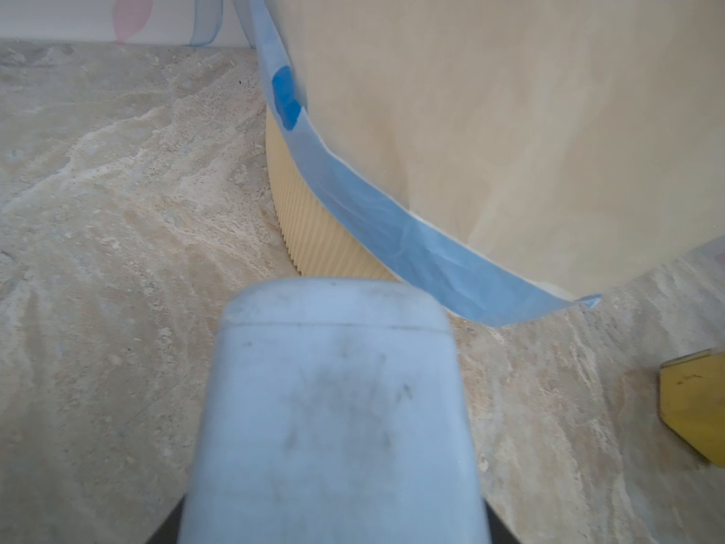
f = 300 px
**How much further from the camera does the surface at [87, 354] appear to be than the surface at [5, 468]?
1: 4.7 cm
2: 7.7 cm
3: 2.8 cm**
3

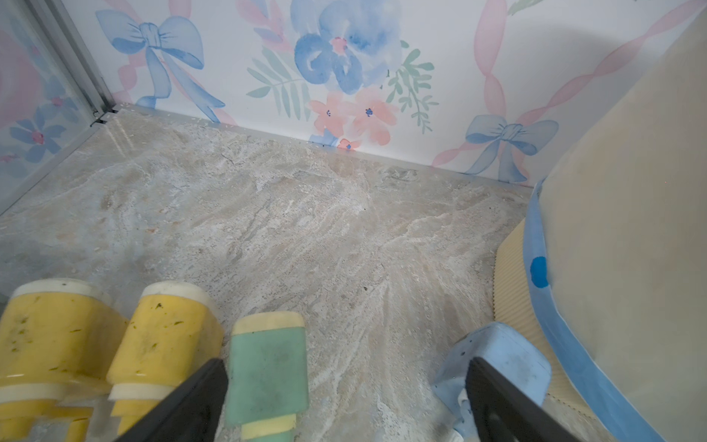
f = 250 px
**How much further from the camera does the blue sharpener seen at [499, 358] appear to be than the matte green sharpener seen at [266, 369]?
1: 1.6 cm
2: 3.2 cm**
2

